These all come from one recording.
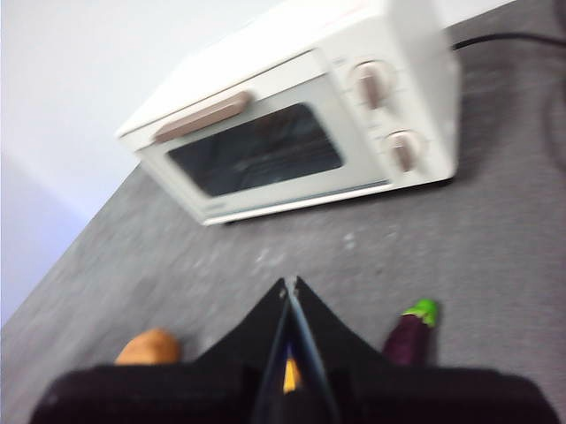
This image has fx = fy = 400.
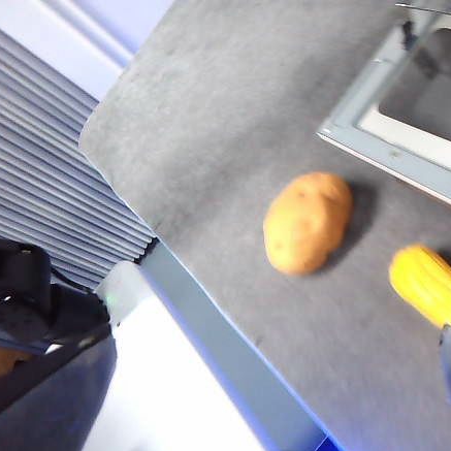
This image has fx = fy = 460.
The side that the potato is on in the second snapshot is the right.
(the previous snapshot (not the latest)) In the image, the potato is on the left.
